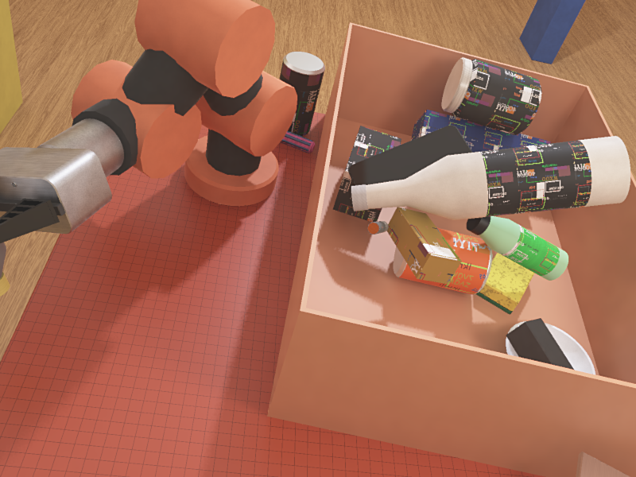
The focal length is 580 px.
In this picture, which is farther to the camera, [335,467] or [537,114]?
[537,114]

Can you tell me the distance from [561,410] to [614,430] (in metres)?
0.060

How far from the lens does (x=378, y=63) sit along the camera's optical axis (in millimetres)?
955

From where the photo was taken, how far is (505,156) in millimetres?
652

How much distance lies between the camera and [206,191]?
790 mm

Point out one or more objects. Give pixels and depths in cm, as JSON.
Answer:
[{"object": "bottle", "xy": [520, 246], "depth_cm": 71.5}]

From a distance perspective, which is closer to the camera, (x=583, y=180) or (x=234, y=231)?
(x=583, y=180)

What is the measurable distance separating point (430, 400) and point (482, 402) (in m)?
0.047

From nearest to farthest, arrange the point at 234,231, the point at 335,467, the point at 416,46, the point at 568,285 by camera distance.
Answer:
1. the point at 335,467
2. the point at 234,231
3. the point at 568,285
4. the point at 416,46

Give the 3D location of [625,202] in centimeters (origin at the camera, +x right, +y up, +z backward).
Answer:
(39.9, 4.7, -75.9)

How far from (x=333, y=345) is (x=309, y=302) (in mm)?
207

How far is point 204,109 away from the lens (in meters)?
0.735

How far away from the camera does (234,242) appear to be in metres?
0.756

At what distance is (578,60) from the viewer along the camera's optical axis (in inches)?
138.40

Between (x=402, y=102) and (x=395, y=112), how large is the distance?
0.071 ft

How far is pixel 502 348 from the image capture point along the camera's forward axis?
72.3cm

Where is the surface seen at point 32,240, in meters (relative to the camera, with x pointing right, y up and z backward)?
(-0.786, -0.005, -1.611)

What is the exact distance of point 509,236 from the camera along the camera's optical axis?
0.710m
